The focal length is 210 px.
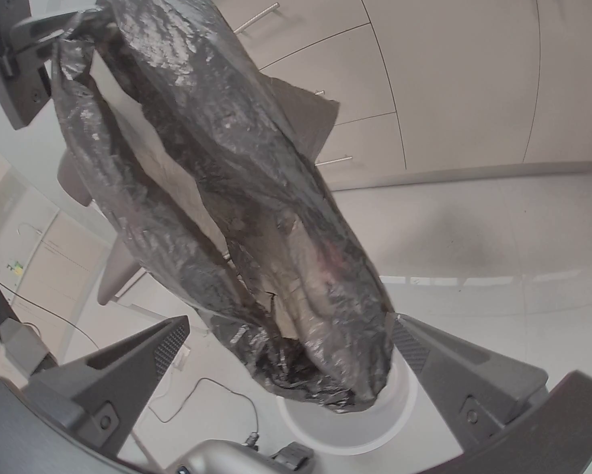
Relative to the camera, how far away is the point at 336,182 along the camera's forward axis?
0.801m

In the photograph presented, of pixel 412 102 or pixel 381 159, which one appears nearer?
pixel 412 102

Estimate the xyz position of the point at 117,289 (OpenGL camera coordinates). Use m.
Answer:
(-0.481, -0.157, -0.449)

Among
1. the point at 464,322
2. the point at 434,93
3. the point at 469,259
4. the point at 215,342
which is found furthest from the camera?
the point at 215,342

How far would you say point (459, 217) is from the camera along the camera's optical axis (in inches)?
21.98

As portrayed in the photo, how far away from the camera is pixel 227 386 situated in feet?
2.030

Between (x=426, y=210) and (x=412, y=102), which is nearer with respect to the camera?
(x=412, y=102)

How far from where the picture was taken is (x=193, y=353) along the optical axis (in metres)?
0.753

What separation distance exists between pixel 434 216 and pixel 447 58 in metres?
0.459

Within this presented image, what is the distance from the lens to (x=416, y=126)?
1.496ft

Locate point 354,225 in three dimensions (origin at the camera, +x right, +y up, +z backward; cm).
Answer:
(21.2, 3.8, -73.8)

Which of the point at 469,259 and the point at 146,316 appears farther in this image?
the point at 146,316

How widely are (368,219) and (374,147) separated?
0.852ft

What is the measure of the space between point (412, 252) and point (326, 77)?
21.18 inches

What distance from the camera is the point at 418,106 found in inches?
15.98

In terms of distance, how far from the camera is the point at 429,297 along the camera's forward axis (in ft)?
1.660

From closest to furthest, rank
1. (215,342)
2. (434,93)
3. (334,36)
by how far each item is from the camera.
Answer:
(334,36)
(434,93)
(215,342)

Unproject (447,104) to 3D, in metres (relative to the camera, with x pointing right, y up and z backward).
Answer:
(0.367, 0.303, -0.371)

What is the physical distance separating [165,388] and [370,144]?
1.227 metres

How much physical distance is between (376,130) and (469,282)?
0.485 meters

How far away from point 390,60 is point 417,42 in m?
0.071

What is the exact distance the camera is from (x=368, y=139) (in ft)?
1.758

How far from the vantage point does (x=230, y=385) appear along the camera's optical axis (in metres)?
0.617
